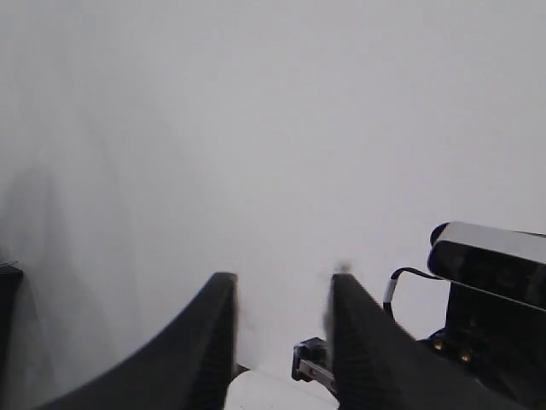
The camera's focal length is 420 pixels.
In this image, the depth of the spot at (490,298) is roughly 21.0 cm.
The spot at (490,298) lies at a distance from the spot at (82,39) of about 104.4 cm.
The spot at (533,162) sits 53.5 cm from the camera.
